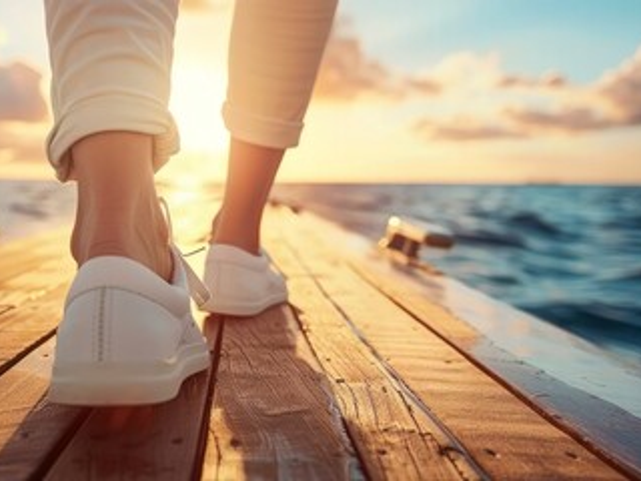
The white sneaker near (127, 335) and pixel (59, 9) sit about 23 centimeters from each other.
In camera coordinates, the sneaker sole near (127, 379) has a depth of 51 centimeters.
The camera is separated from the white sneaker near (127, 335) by 52 centimeters.
